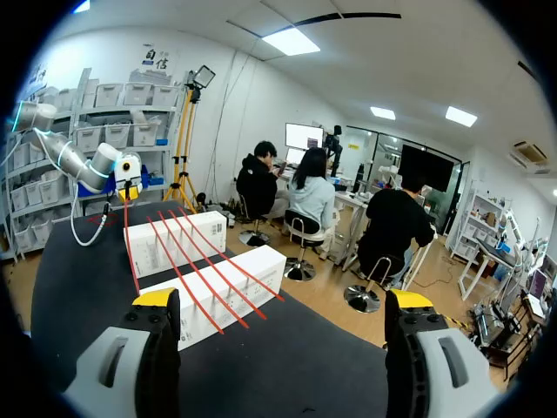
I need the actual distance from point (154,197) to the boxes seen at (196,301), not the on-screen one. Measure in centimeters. approximately 241.2 cm
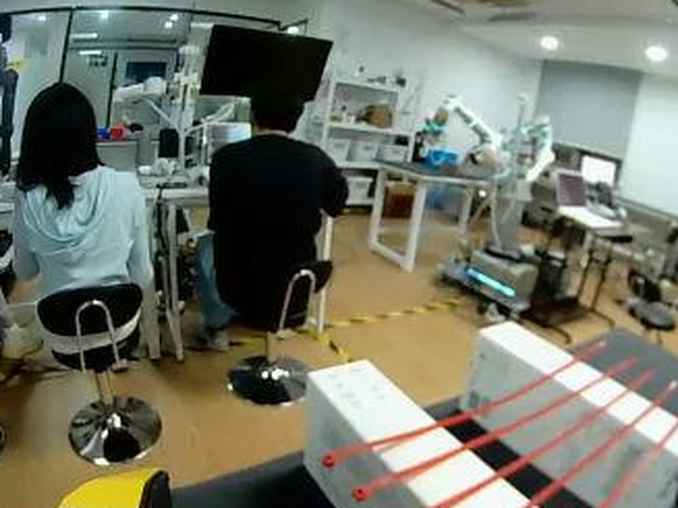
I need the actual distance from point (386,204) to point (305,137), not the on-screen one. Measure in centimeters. approximately 122.1 cm
